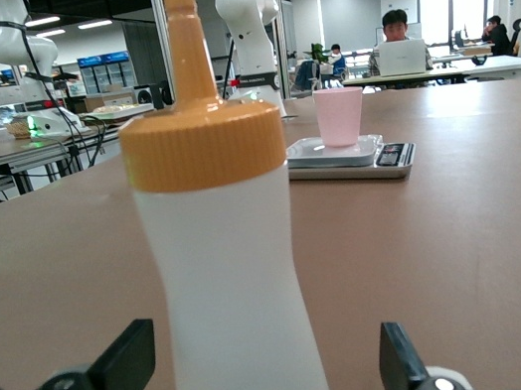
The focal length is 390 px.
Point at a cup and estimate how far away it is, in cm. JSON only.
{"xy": [338, 105], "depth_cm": 56.0}
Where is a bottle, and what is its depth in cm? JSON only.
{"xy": [206, 167], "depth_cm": 10.8}
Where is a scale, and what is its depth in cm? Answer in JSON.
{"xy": [371, 158], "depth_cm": 54.1}
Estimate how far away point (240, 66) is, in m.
1.150
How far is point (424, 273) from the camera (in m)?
0.302
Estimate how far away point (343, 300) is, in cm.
28.1
